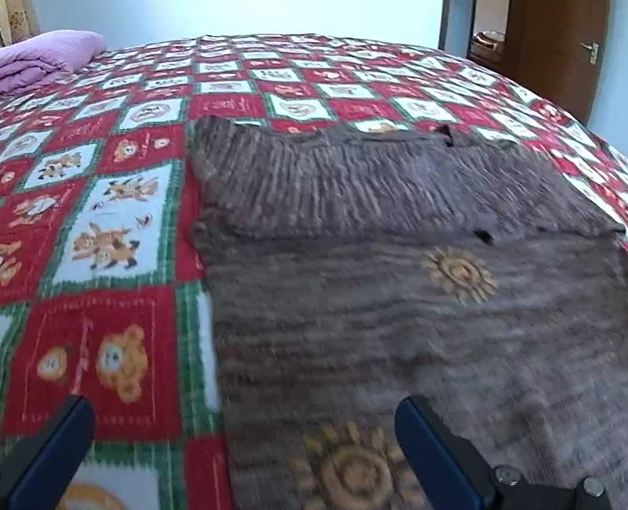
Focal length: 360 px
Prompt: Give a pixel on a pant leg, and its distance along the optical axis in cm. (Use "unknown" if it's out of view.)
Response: unknown

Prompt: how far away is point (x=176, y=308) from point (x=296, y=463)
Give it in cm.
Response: That's roughly 10.6 centimetres.

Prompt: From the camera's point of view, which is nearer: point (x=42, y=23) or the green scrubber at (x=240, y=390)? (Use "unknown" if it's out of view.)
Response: unknown

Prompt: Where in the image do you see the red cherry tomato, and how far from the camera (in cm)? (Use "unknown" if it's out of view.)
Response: unknown

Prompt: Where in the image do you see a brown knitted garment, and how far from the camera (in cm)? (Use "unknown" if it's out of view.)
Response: (x=430, y=318), 19.7 centimetres

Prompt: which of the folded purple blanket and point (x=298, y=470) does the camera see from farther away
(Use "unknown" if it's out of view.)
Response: The folded purple blanket is further.

